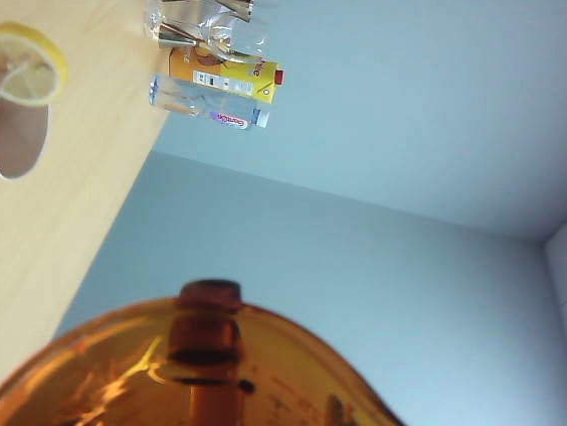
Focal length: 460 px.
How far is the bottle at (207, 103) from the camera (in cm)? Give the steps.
True size ~ 5.9 cm
Edges: (204, 117), (212, 89)
Apparent size = sqrt((212 - 204)**2 + (117 - 89)**2) = 29 px
Distance from the camera = focal length * true size / apparent size = 460 * 5.9 / 29 = 93.6 cm
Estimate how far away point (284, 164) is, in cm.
264.0
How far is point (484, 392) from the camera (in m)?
2.098
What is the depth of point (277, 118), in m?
2.408
